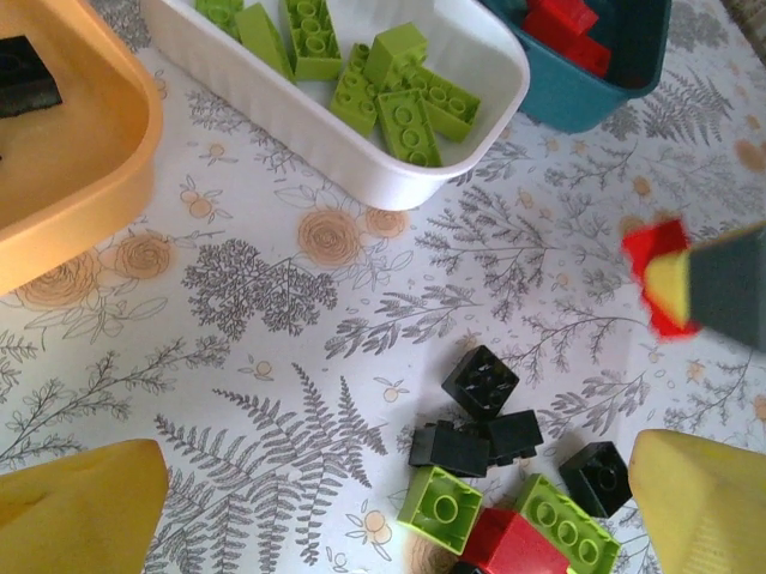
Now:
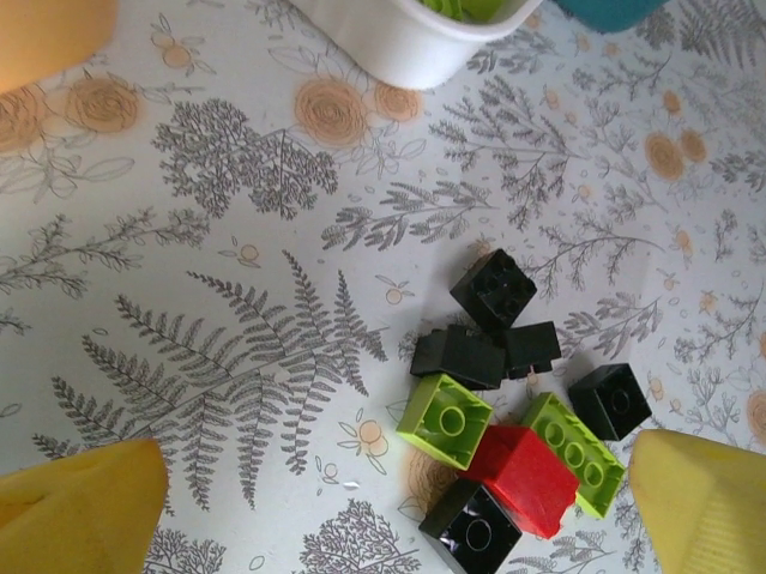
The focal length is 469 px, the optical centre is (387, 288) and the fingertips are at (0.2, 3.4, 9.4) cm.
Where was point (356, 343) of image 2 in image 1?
[359, 440]
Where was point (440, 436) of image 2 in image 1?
[436, 524]
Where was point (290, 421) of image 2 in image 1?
[303, 516]
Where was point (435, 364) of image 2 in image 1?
[427, 458]
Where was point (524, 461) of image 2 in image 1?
[514, 545]
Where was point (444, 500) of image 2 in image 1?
out of view
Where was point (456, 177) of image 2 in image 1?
[441, 281]
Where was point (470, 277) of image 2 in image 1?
[459, 371]
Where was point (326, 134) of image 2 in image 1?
[325, 257]
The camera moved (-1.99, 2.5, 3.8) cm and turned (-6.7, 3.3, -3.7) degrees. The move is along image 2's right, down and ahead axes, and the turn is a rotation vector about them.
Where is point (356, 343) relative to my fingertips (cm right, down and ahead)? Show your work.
Same point in image 1: (359, 440)
Lens distortion: small
Corrected for the turn = (359, 440) rotated by (6.7, -3.3, 3.7) degrees = (325, 379)
Shift in y = 379 - 343 = 36 px
Pixels from centre = 379 - 288 = 91 px
Depth = (focal length * move down - pixels from centre * move ahead) / shift = (469 * 2.5 - 91 * 3.8) / 36 = (1172.5 - 345.8) / 36 = 826.7 / 36 = 23.0 cm
Right of the camera = (x - centre x) * depth / focal length = (356 - 387) * 23.0 / 469 = -1.5 cm
Down from the camera = (y - centre y) * depth / focal length = (343 - 288) * 23.0 / 469 = 2.7 cm
Offset = (right, down, depth) - fingertips = (-1.5, 2.7, 23.0) - (0.2, 3.4, 9.4) = (-1.7, -0.7, 13.6) cm
Would closing now pinch that exact spot? no
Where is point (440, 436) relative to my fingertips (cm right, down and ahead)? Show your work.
Same point in image 1: (436, 524)
Lens distortion: small
Corrected for the turn = (436, 524) rotated by (6.7, -3.3, 3.7) degrees = (394, 460)
Shift in x = 394 - 440 = -46 px
Pixels from centre = 394 - 387 = 7 px
Depth = (focal length * move right - pixels from centre * move ahead) / shift = (469 * (-1.99) - 7 * 3.8) / (-46) = (-933.31 - 26.6) / (-46) = -959.91 / (-46) = 20.9 cm
Right of the camera = (x - centre x) * depth / focal length = (440 - 387) * 20.9 / 469 = 2.4 cm
Down from the camera = (y - centre y) * depth / focal length = (436 - 288) * 20.9 / 469 = 6.6 cm
Offset = (right, down, depth) - fingertips = (2.4, 6.6, 20.9) - (0.2, 3.4, 9.4) = (2.2, 3.2, 11.5) cm
Would closing now pinch that exact spot? no
